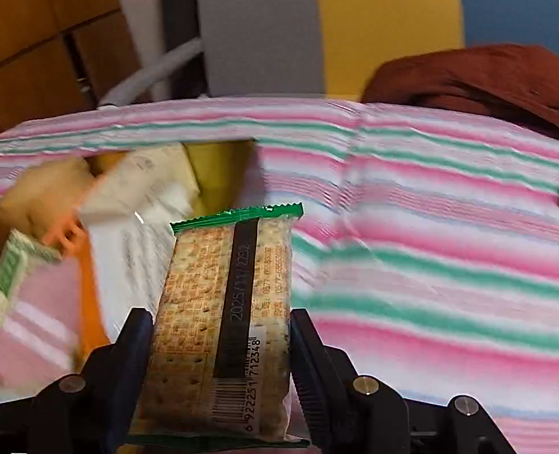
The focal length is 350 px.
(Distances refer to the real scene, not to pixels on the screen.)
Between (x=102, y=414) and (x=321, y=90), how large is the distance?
0.964 m

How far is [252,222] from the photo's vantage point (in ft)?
0.513

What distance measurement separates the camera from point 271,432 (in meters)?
0.090

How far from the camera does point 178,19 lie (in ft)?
3.294

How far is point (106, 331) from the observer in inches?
6.23

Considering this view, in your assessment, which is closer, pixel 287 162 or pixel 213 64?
pixel 287 162

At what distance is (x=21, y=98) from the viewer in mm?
835

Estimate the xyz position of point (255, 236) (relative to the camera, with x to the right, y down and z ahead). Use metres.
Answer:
(-0.010, 0.004, 0.149)

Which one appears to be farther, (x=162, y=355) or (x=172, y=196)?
(x=172, y=196)

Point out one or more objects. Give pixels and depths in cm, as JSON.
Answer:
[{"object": "cracker pack", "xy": [227, 326], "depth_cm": 11.5}]

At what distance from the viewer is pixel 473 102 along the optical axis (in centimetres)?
39.2

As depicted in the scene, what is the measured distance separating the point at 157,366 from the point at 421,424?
0.082 m

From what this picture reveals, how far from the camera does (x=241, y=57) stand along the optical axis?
94.2 centimetres

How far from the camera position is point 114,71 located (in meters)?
1.219

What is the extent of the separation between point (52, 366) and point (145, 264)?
7.9cm

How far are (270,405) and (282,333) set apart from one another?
2.5cm

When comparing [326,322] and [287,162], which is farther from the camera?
[287,162]

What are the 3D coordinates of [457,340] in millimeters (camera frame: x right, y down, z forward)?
(109, 66, 184)
